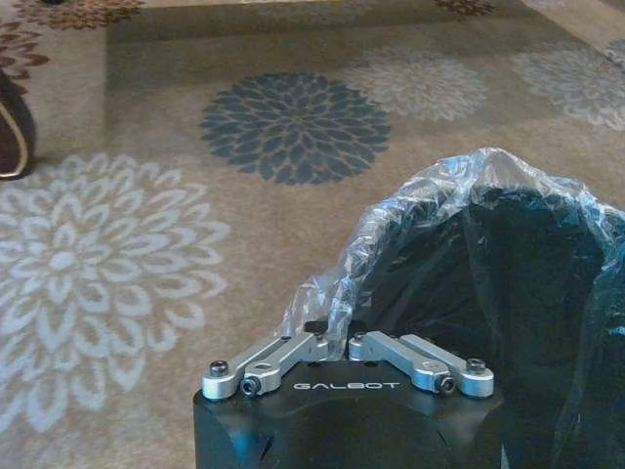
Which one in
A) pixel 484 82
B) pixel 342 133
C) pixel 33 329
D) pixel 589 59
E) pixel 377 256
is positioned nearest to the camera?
pixel 377 256

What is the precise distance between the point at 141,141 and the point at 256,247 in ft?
1.063

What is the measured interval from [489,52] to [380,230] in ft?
3.509

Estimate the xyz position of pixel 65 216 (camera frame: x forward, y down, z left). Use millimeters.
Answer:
(575, -35, 374)

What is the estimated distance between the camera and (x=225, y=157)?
2.245 feet

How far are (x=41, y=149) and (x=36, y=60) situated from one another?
12.64 inches

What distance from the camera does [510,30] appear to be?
44.55 inches

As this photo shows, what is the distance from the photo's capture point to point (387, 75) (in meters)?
0.909

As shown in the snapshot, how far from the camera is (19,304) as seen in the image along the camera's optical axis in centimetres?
48.3

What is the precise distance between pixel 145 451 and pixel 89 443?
5.9 centimetres

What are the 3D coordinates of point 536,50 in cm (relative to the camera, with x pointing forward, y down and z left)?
(106.4, -52.9, -61.9)

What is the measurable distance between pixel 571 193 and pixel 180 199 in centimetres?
54.0

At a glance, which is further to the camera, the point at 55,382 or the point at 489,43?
the point at 489,43

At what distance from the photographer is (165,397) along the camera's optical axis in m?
0.429

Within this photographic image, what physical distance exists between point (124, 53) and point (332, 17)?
1.882 ft

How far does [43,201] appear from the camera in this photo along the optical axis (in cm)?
59.1

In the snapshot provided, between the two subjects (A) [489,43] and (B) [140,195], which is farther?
(A) [489,43]

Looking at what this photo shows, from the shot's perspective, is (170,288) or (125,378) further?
(170,288)

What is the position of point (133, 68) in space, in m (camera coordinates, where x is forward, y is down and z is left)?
(0.844, -0.378, 0.401)

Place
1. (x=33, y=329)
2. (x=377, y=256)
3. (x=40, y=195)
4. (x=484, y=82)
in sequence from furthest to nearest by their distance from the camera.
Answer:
(x=484, y=82) → (x=40, y=195) → (x=33, y=329) → (x=377, y=256)

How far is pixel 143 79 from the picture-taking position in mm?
820

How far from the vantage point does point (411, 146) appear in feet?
2.454

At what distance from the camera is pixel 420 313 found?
231 millimetres
